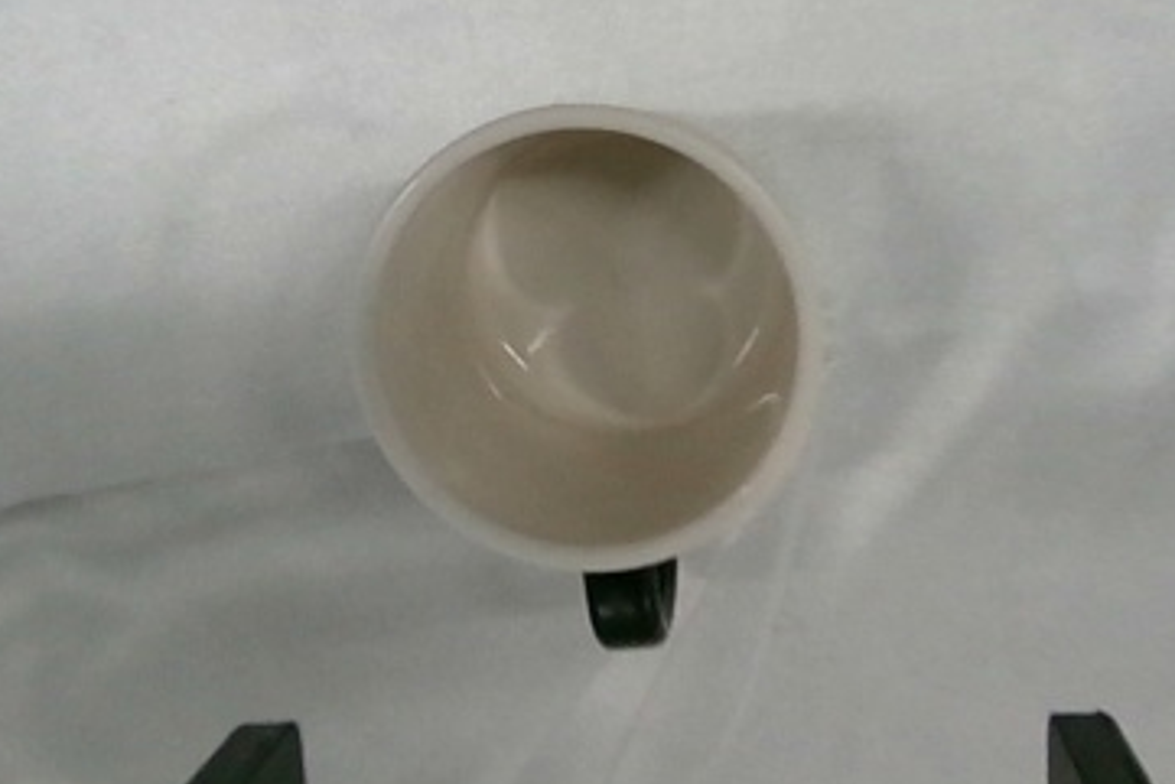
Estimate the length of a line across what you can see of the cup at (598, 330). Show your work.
Real span ≈ 11.3 cm
Opposite edges: (451, 518), (734, 158)
Span in pixels = sqrt((734 - 451)^2 + (518 - 158)^2) = 458 px
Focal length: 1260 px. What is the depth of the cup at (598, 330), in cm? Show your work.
Distance = focal length * real span / span in pixels = 1260 * 11.3 / 458 = 31.1 cm
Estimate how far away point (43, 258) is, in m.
0.322
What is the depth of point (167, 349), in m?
0.326
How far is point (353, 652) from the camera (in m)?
0.339
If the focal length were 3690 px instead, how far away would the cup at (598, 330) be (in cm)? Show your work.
Distance = focal length * real span / span in pixels = 3690 * 11.3 / 458 = 91.0 cm
